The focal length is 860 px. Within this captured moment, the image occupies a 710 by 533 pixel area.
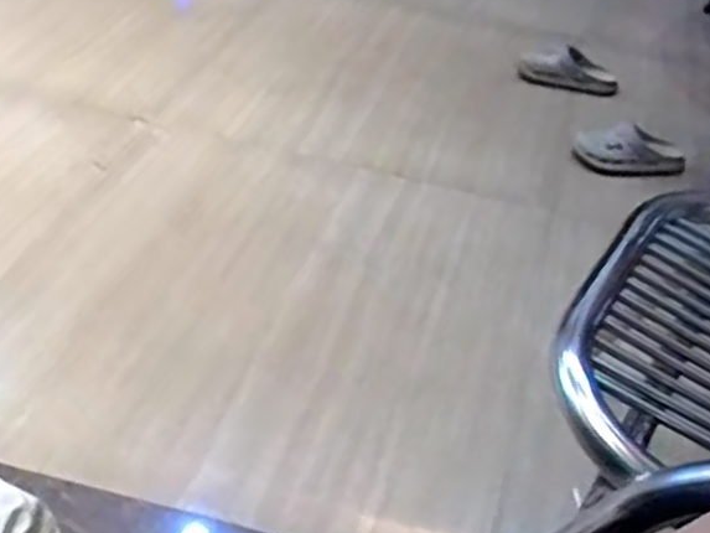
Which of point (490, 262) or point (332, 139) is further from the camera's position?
point (332, 139)

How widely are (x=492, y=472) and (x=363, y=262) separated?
18.62 inches

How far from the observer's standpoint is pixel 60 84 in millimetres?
1845

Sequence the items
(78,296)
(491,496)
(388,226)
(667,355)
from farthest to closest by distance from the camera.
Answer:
(388,226), (78,296), (491,496), (667,355)

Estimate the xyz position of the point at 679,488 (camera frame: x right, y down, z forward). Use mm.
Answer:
(212, 146, 548)

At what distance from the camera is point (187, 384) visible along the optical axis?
1.267 metres

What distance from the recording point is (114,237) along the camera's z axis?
1.376 meters

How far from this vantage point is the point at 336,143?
2009 millimetres

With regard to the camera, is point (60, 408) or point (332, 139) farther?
point (332, 139)

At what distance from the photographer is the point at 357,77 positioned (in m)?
2.032

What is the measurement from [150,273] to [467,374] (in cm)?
50.8

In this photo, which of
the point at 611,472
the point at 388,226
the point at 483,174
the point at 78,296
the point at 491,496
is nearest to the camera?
the point at 611,472

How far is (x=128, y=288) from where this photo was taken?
4.357 ft

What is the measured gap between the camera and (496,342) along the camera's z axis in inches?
54.39

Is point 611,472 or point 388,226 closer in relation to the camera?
point 611,472

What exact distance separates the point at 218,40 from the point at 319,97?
271 millimetres

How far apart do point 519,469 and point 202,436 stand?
441 mm

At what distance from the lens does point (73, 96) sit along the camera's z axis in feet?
6.061

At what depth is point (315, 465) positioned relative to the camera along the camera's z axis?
119.8cm

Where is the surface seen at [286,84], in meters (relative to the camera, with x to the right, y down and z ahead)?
(-0.153, -0.411, 1.975)

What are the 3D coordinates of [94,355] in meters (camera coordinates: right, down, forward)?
(-0.368, 0.126, 1.254)

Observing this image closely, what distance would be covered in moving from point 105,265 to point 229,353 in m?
0.233

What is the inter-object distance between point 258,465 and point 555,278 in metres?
0.677
